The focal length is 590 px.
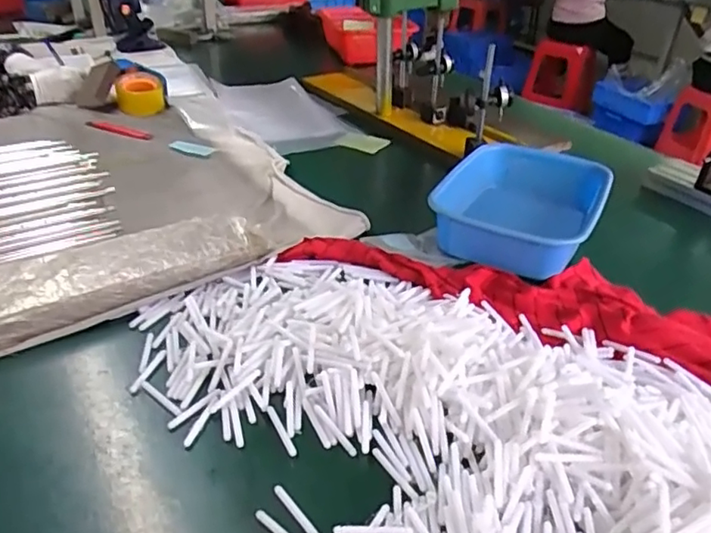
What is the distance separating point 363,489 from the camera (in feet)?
1.55

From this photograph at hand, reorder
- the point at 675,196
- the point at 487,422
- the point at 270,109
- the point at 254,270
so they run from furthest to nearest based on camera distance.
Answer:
the point at 270,109
the point at 675,196
the point at 254,270
the point at 487,422

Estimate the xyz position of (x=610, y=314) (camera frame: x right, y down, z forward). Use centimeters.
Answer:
(27.9, 5.3, 64.9)

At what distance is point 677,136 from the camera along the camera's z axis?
257.3 cm

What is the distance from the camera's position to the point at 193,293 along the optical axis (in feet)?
2.21

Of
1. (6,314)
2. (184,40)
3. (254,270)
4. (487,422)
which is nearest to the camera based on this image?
(487,422)

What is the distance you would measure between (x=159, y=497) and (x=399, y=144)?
793 mm

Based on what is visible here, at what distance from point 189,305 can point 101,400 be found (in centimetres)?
15.0

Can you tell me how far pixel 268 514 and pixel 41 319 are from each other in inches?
12.59

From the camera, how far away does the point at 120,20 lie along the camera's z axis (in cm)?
144.8

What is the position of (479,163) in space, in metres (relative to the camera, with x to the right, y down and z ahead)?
(0.187, -0.155, 0.895)

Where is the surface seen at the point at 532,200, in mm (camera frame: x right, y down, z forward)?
(273, -102, 912)

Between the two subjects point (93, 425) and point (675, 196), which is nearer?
point (93, 425)

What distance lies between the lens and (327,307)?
2.079 ft

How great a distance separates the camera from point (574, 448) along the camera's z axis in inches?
19.32

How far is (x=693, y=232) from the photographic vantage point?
938 mm

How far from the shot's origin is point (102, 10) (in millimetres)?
1399

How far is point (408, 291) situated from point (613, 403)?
0.26 meters

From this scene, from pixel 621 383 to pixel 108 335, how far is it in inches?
20.38

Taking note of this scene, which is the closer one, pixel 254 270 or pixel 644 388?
pixel 644 388

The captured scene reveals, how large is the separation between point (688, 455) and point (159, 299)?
1.735ft

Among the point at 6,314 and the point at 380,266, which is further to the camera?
the point at 380,266

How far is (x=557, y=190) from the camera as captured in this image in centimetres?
90.6
